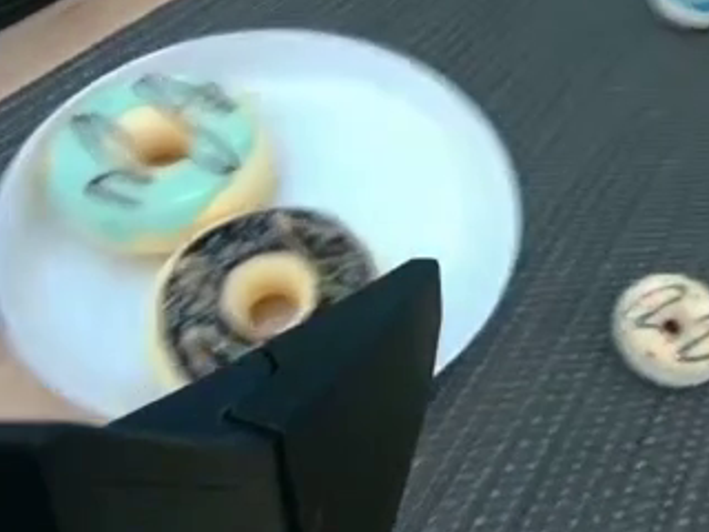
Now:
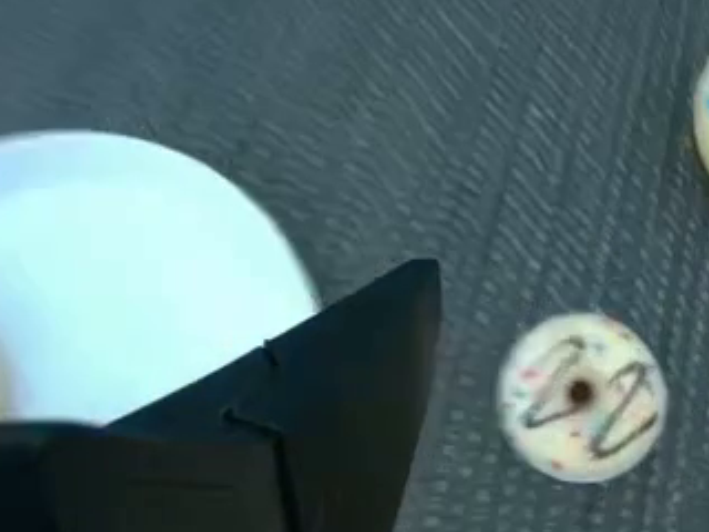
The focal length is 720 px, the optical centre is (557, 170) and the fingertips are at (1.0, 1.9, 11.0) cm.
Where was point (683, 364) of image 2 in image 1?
out of view
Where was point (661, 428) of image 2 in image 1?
out of view
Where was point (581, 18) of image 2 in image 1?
out of view
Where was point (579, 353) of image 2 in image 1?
[681, 296]
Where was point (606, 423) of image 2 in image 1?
[692, 343]
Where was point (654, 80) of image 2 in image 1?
out of view
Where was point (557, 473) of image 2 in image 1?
[647, 364]
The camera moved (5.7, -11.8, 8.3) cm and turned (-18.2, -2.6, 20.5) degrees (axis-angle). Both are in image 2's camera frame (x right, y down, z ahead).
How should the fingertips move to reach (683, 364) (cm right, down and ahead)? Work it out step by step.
Match in image 1: out of view, so can't triangulate
Depth: about 22.7 cm
Right of the camera = (x - centre x) * depth / focal length = (683 - 557) * 22.7 / 720 = 4.0 cm
Down from the camera = (y - centre y) * depth / focal length = (364 - 170) * 22.7 / 720 = 6.1 cm
From the fingertips = (right, down, depth) - fingertips = (4.0, 6.1, 22.7) - (1.0, 1.9, 11.0) = (3.0, 4.2, 11.7) cm
Would the fingertips close on that exact spot? no
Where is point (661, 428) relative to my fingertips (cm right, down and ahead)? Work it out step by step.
Match in image 1: out of view, so can't triangulate
Depth: about 22.0 cm
Right of the camera = (x - centre x) * depth / focal length = (661 - 557) * 22.0 / 720 = 3.2 cm
Down from the camera = (y - centre y) * depth / focal length = (428 - 170) * 22.0 / 720 = 7.9 cm
From the fingertips = (right, down, depth) - fingertips = (3.2, 7.9, 22.0) - (1.0, 1.9, 11.0) = (2.2, 6.0, 11.0) cm
Would the fingertips close on that exact spot? no
